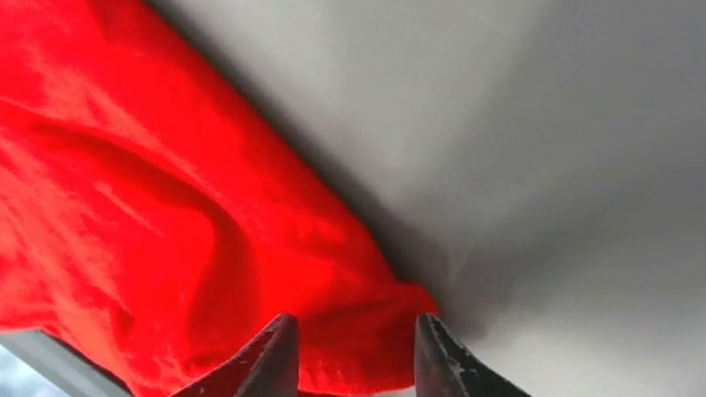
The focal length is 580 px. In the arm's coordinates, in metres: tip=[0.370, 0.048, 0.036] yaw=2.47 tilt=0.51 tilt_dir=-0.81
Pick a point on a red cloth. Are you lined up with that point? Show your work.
Red cloth: at (150, 223)
Going straight down, the gripper lands at: (364, 310)
Gap right in the image ≈ -0.066 m
Gap up in the image ≈ 0.005 m
Image right, in the arm's axes = (cos(yaw), sin(yaw)) = (cos(2.47), sin(2.47)) = (-0.783, 0.622)
Image up, in the arm's axes = (-sin(yaw), cos(yaw)) = (-0.622, -0.783)
Move = gap right × image right + gap up × image up = -0.066 × (-0.783, 0.622) + 0.005 × (-0.622, -0.783) = (0.049, -0.045) m
New position = tip + move = (0.370, 0.048) + (0.049, -0.045) = (0.419, 0.003) m
Distance to move = √(0.049² + (-0.045)²) = 0.067 m
Lined up (within 0.02 m)? 0.067 ≥ 0.02, so no
